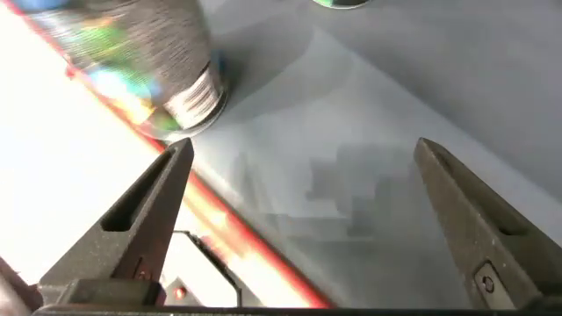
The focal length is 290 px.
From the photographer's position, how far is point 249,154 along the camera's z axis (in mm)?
188

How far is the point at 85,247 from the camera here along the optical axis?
0.072 m

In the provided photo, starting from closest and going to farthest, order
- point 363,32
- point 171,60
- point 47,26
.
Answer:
point 47,26
point 171,60
point 363,32

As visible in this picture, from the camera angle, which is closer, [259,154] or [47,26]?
[47,26]

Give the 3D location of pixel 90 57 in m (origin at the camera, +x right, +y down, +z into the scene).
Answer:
(-0.072, -0.038, 0.109)

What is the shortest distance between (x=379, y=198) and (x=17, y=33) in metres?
0.320

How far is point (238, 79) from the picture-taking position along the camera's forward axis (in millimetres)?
207

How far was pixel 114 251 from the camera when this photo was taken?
0.236 feet

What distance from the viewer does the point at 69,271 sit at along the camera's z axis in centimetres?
6.7

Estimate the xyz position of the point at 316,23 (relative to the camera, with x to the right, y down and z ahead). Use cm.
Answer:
(3.0, -10.6, 22.4)

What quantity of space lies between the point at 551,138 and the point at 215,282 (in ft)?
0.812

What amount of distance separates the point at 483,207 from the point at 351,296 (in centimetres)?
10.2

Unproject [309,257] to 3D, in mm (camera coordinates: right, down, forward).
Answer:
(18, 59, 168)

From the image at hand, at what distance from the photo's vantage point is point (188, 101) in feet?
0.524

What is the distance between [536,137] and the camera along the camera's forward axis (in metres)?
0.198

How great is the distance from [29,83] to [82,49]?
0.177m

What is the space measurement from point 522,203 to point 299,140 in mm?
150

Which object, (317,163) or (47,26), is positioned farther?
(317,163)

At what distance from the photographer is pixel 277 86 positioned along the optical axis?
206 millimetres

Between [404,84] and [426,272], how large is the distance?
0.421 feet

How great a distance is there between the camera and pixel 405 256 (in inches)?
6.70

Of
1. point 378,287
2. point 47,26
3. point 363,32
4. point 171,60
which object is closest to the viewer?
point 47,26
